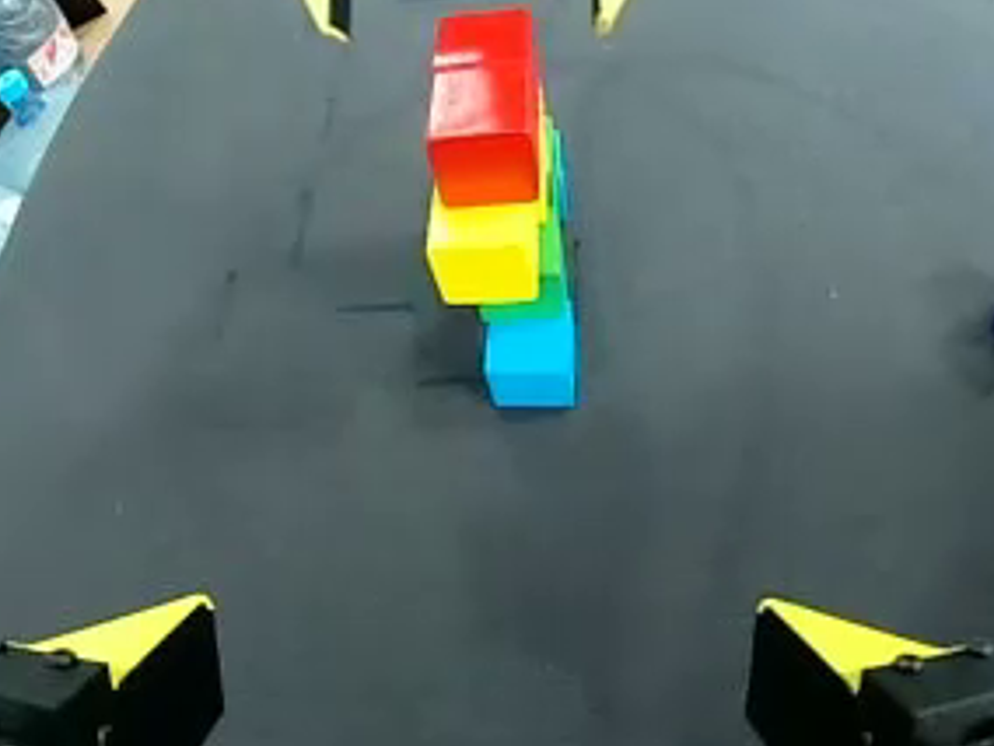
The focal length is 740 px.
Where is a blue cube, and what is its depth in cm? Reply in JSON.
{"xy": [530, 351], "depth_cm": 26.2}
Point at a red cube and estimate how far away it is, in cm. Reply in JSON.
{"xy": [484, 134], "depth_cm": 19.9}
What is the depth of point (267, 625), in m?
0.256
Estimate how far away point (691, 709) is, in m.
0.218
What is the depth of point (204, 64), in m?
0.444
